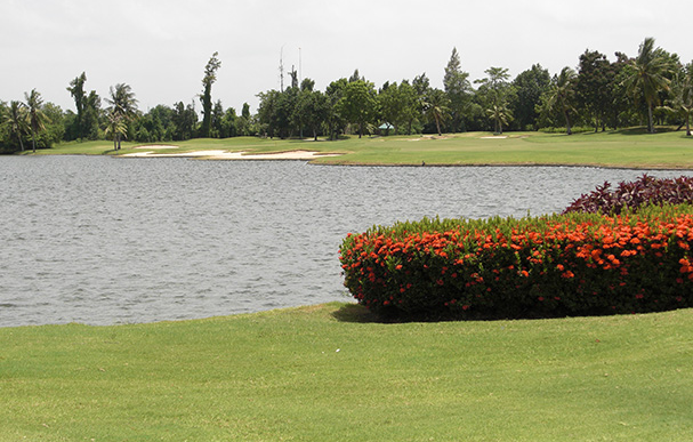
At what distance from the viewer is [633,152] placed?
209ft

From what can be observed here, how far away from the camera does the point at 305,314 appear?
13.6 m

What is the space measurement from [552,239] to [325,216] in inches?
885

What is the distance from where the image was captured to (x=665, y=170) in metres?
51.6

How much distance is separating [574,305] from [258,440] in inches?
266

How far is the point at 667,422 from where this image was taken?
6.46 m

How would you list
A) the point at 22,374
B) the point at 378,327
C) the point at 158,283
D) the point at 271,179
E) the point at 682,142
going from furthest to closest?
the point at 682,142
the point at 271,179
the point at 158,283
the point at 378,327
the point at 22,374

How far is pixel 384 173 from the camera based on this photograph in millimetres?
62226

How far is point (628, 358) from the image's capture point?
8586mm

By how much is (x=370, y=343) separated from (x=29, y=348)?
488cm

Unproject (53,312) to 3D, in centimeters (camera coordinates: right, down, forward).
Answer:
(-663, 206, 1666)

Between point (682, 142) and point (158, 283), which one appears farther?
point (682, 142)

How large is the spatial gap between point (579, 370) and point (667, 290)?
398 centimetres

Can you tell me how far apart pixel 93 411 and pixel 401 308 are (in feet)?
19.9

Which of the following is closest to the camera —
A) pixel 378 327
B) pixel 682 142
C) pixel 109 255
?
pixel 378 327

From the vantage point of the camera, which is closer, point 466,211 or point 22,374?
point 22,374

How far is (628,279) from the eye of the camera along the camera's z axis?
38.1 ft

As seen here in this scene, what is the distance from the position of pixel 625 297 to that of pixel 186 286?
1149 centimetres

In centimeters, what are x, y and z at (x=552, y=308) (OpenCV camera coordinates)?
(331, 142, 1191)

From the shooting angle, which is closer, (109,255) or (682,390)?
(682,390)

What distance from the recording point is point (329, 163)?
75.5 m

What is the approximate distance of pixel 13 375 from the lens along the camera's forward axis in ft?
29.8

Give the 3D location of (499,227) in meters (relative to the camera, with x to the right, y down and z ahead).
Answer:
(2.58, 0.12, 12.46)
